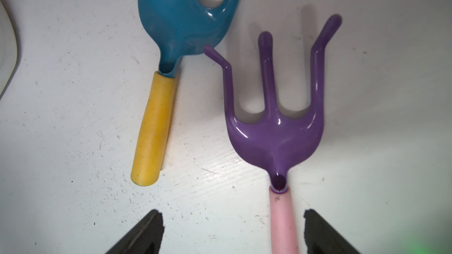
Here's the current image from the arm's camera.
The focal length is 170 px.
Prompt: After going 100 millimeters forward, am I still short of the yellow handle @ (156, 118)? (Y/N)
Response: N

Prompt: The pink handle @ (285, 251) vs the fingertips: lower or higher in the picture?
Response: In the picture, the pink handle @ (285, 251) appears lower than the fingertips.

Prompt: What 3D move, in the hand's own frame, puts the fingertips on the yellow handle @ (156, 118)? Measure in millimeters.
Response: Measured from the fingertips in gripper coordinates, the yellow handle @ (156, 118) lies 61 millimeters to the left, 30 millimeters up and 59 millimeters forward.

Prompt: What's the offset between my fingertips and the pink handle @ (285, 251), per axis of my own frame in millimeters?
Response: Go 47 millimeters to the right, 69 millimeters down and 20 millimeters forward.

